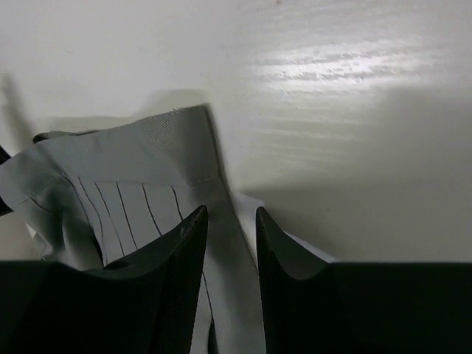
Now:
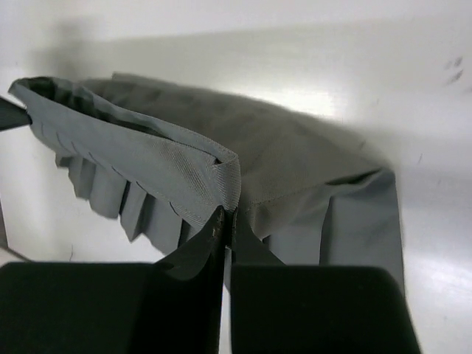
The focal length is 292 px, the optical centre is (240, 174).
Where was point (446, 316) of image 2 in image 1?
out of view
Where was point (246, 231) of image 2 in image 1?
on the gripper
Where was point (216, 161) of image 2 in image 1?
moved
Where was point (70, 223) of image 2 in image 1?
hidden
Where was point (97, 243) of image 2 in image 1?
hidden
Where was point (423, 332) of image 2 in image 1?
out of view
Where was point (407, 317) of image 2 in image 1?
on the gripper
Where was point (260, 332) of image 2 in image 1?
on the gripper
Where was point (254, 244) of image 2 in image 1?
on the gripper
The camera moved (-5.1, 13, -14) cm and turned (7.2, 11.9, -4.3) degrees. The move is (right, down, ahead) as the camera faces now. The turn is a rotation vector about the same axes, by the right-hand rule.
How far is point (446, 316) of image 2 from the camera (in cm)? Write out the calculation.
Same point in image 1: out of view, so can't triangulate
Estimated depth ≈ 25.5 cm
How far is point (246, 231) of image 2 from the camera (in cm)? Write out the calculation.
Same point in image 1: it moves with the camera, so can't triangulate
Estimated depth ≈ 10.8 cm
